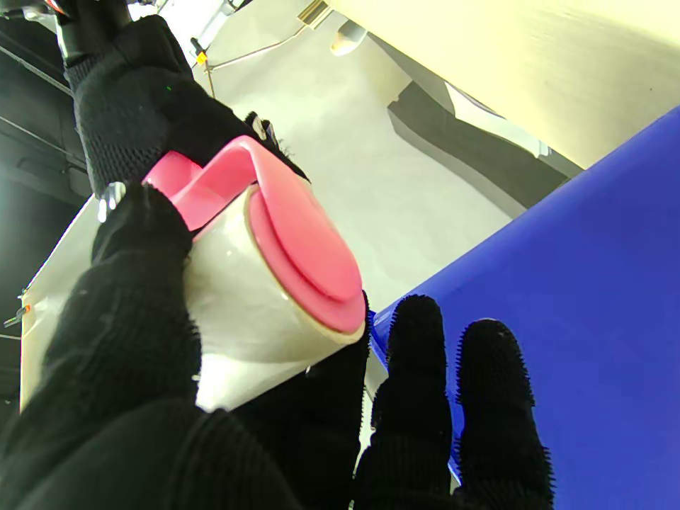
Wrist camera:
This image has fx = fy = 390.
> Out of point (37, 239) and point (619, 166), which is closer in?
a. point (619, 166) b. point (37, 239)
a
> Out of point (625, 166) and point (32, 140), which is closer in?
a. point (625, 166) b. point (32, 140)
a
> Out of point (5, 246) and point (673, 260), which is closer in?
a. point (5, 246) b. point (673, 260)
b
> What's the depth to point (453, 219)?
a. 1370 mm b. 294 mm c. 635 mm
c
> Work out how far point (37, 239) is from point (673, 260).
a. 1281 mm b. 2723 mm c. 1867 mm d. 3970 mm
d
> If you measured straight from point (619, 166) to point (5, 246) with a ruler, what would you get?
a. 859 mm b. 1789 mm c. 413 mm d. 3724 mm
d
